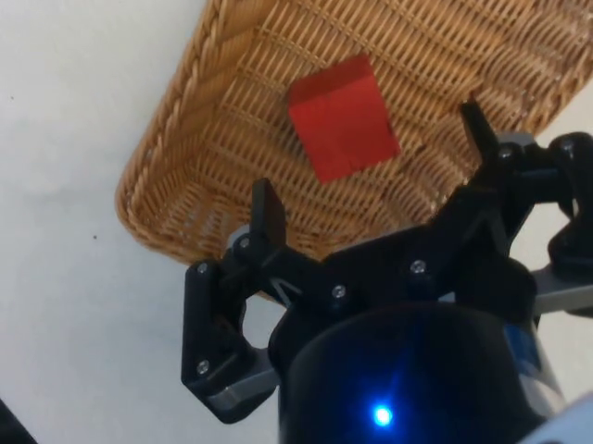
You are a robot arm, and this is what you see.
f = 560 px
> The cube at (342, 117) and point (233, 215): distance (millimetres)?
123 mm.
> From this vantage point, how far off is the cube at (342, 117) (millimetres)?
302 mm.
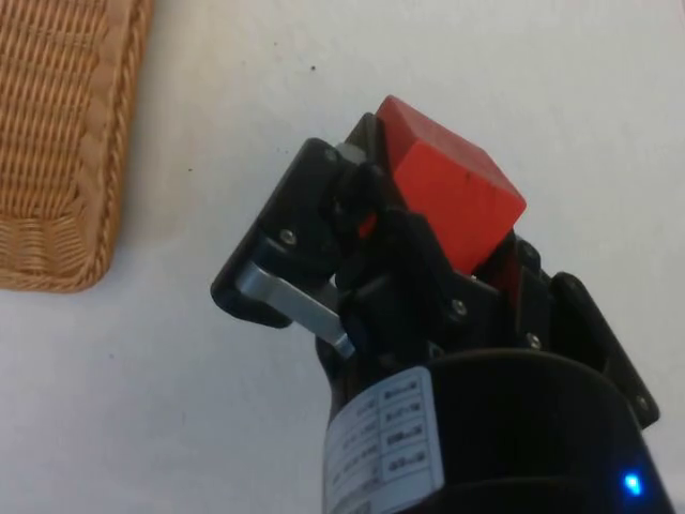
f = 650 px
> Point (173, 236) and point (629, 299): distance (millimetres)?
390 mm.
> From this vantage point, how far off is point (414, 70) (millimetres)?
464 mm.
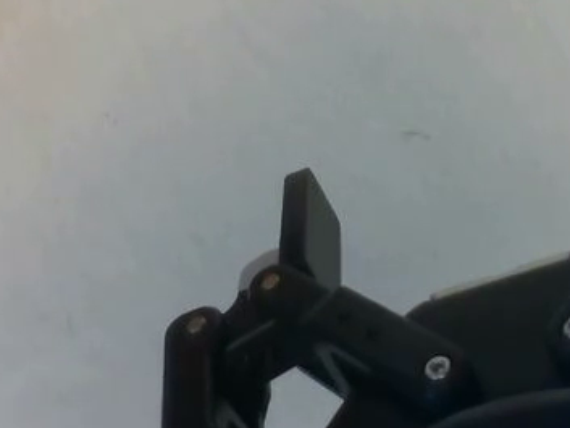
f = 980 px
> Point (33, 202) and point (315, 425): distance (millimetres)?
235 mm.
> From this vantage point, how far off is point (113, 364) (millimetres)?
600 mm.
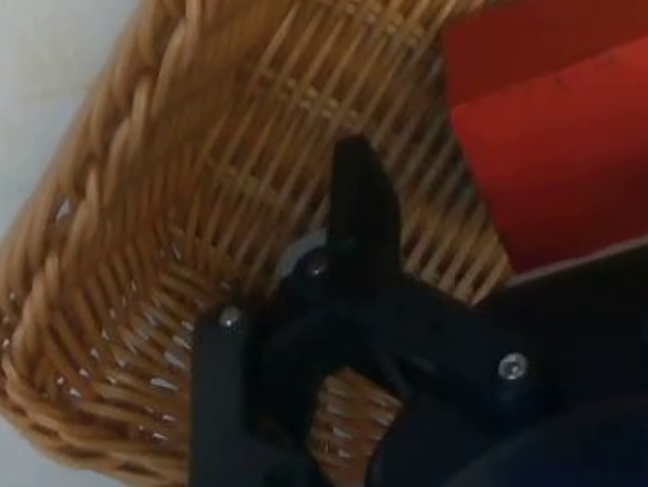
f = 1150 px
> The cube at (584, 114) and point (177, 12): distance (millimetres)?
80 mm.
> From this vantage point, how far off is the cube at (584, 114) (millimetres)?
221 mm.
